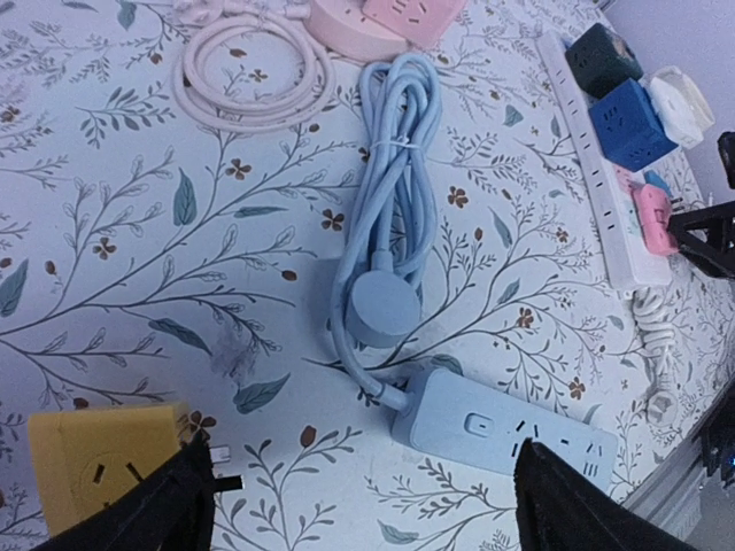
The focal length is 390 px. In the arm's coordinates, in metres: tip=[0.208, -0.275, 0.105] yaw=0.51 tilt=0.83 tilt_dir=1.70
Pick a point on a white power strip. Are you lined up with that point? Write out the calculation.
White power strip: pixel (463, 421)
Going straight down, the gripper lands at: (292, 430)
Error right in the picture ≈ 0.082 m
Error up in the picture ≈ 0.002 m
Picture right, in the arm's axes = (cos(yaw), sin(yaw)) = (cos(0.51), sin(0.51)) = (0.873, 0.488)
Picture up, in the arm's axes = (-sin(yaw), cos(yaw)) = (-0.488, 0.873)
Move = error right × picture right + error up × picture up = 0.082 × (0.873, 0.488) + 0.002 × (-0.488, 0.873) = (0.071, 0.042) m
Goal = tip + move = (0.208, -0.275) + (0.071, 0.042) = (0.279, -0.233) m
Length of the move = √(0.071² + 0.042²) = 0.082 m
Lined up (within 0.02 m)? 0.082 ≥ 0.02, so no
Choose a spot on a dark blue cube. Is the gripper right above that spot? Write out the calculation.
Dark blue cube: pixel (628, 129)
Going straight down, the gripper lands at: (292, 430)
Error right in the picture ≈ 0.259 m
Error up in the picture ≈ 0.219 m
Picture right, in the arm's axes = (cos(yaw), sin(yaw)) = (cos(0.51), sin(0.51)) = (0.873, 0.488)
Picture up, in the arm's axes = (-sin(yaw), cos(yaw)) = (-0.488, 0.873)
Move = error right × picture right + error up × picture up = 0.259 × (0.873, 0.488) + 0.219 × (-0.488, 0.873) = (0.119, 0.318) m
Goal = tip + move = (0.208, -0.275) + (0.119, 0.318) = (0.327, 0.043) m
Length of the move = √(0.119² + 0.318²) = 0.340 m
Lined up (within 0.02 m)? 0.340 ≥ 0.02, so no
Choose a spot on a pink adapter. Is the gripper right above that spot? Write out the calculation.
Pink adapter: pixel (422, 22)
Going straight down, the gripper lands at: (292, 430)
Error right in the picture ≈ 0.063 m
Error up in the picture ≈ 0.256 m
Picture right, in the arm's axes = (cos(yaw), sin(yaw)) = (cos(0.51), sin(0.51)) = (0.873, 0.488)
Picture up, in the arm's axes = (-sin(yaw), cos(yaw)) = (-0.488, 0.873)
Move = error right × picture right + error up × picture up = 0.063 × (0.873, 0.488) + 0.256 × (-0.488, 0.873) = (-0.070, 0.254) m
Goal = tip + move = (0.208, -0.275) + (-0.070, 0.254) = (0.138, -0.021) m
Length of the move = √((-0.070)² + 0.254²) = 0.263 m
Lined up (within 0.02 m)? 0.263 ≥ 0.02, so no
